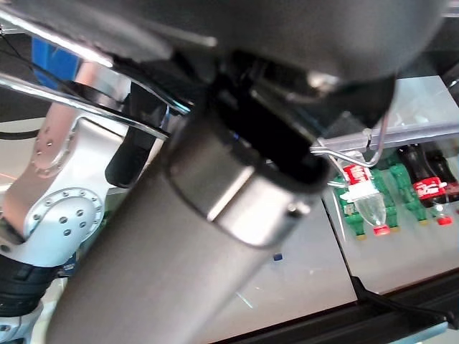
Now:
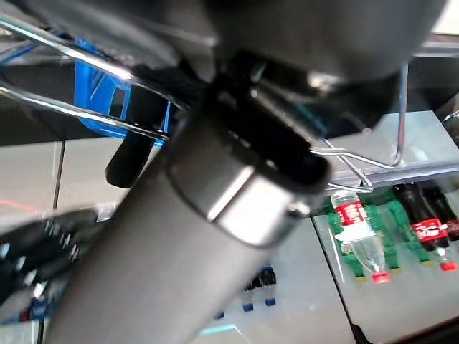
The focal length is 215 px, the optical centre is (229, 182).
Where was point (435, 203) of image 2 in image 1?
[436, 166]
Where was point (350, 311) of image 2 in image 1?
[350, 264]
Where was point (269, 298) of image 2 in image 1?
[276, 254]
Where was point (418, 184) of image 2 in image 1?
[421, 146]
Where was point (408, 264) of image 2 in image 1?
[406, 224]
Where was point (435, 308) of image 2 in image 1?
[430, 263]
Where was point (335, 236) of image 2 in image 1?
[339, 197]
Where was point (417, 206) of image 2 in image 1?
[419, 166]
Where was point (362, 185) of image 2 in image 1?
[369, 145]
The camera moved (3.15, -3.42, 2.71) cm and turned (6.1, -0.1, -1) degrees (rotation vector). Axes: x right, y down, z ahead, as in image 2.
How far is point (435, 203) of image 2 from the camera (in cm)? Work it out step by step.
Same point in image 1: (436, 166)
Lens distortion: small
Corrected for the turn = (436, 166) rotated by (-6.1, 0.1, 1) degrees = (436, 193)
Disparity in y = 193 - 203 = -10 px
Pixels from centre = 193 - 182 = 11 px
Depth = (focal length * move down - pixels from centre * move ahead) / disparity = (215 * (-3.42) - 11 * 2.71) / (-10) = (-735.3 - 29.81) / (-10) = -765.11 / (-10) = 76.5 cm
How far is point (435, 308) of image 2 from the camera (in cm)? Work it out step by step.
Same point in image 1: (430, 263)
Lens distortion: too large to triangulate
Depth: about 64.0 cm
